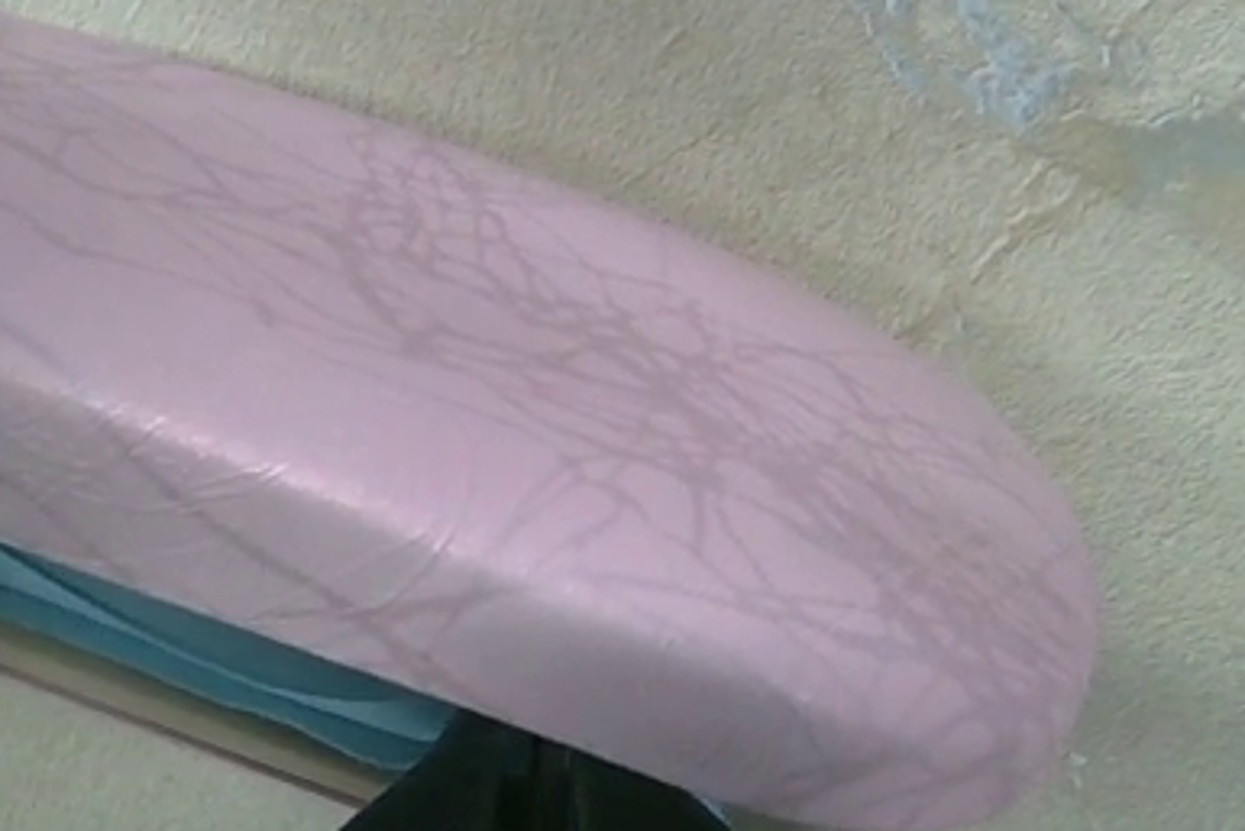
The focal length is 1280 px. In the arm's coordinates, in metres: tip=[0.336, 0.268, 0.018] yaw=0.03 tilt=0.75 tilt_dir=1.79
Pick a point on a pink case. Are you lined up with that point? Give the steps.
Pink case: pixel (192, 331)
Spot straight below the gripper: (548, 661)
Gap right in the picture: about -0.008 m
Gap up in the picture: about 0.039 m
Picture right, in the arm's axes = (cos(yaw), sin(yaw)) = (cos(0.03), sin(0.03)) = (1.000, 0.030)
Picture up, in the arm's axes = (-sin(yaw), cos(yaw)) = (-0.030, 1.000)
Move = gap right * picture right + gap up * picture up = -0.008 * (1.000, 0.030) + 0.039 * (-0.030, 1.000) = (-0.009, 0.039) m
Goal = tip + move = (0.336, 0.268) + (-0.009, 0.039) = (0.327, 0.307) m
Length of the move = sqrt((-0.009)^2 + 0.039^2) = 0.040 m
Lined up (within 0.02 m)? 0.040 >= 0.02, so no
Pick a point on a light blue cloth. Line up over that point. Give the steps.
Light blue cloth: pixel (373, 719)
Spot straight below the gripper: (548, 661)
Gap right in the picture: about -0.019 m
Gap up in the picture: about -0.005 m
Picture right, in the arm's axes = (cos(yaw), sin(yaw)) = (cos(0.03), sin(0.03)) = (1.000, 0.030)
Picture up, in the arm's axes = (-sin(yaw), cos(yaw)) = (-0.030, 1.000)
Move = gap right * picture right + gap up * picture up = -0.019 * (1.000, 0.030) + (-0.005) * (-0.030, 1.000) = (-0.019, -0.006) m
Goal = tip + move = (0.336, 0.268) + (-0.019, -0.006) = (0.317, 0.262) m
Length of the move = sqrt((-0.019)^2 + (-0.006)^2) = 0.01992 m
Lined up already (within 0.02 m)? 0.01992 < 0.02, so yes
